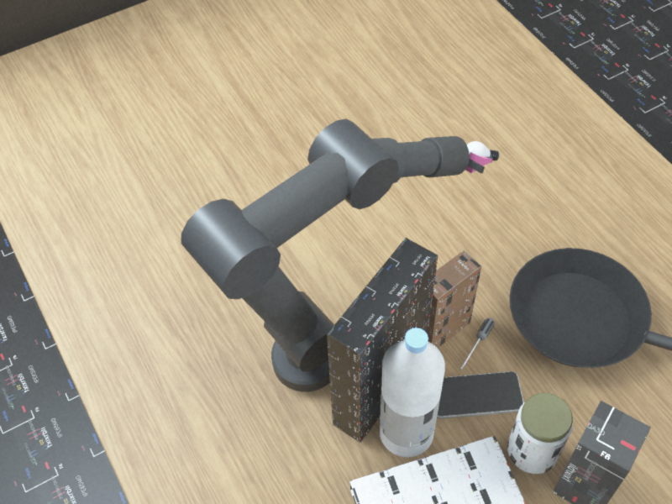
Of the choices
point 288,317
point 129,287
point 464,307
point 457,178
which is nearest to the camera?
point 288,317

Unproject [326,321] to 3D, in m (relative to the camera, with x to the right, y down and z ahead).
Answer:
(-0.015, 0.110, 1.389)

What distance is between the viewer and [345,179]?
1195 mm

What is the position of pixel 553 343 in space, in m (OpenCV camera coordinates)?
(0.375, 0.157, 1.511)

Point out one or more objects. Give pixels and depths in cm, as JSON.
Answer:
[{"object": "pan", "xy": [582, 308], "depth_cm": 154.9}, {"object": "phone", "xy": [480, 395], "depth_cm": 145.4}]

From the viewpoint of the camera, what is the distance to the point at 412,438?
4.400 feet

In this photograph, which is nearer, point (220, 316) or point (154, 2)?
point (220, 316)

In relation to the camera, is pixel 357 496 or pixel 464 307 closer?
pixel 357 496

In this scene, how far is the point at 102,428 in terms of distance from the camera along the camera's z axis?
1445 millimetres

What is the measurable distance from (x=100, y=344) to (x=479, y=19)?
110.7 cm

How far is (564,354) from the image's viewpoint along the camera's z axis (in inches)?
58.96

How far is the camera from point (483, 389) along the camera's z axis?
146.0cm

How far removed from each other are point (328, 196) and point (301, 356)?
1.005 ft

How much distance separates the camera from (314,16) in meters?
2.011

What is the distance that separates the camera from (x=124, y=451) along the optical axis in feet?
4.663

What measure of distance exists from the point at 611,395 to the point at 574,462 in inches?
9.67

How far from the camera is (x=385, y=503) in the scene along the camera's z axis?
4.351ft

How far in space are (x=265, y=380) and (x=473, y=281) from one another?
15.24 inches
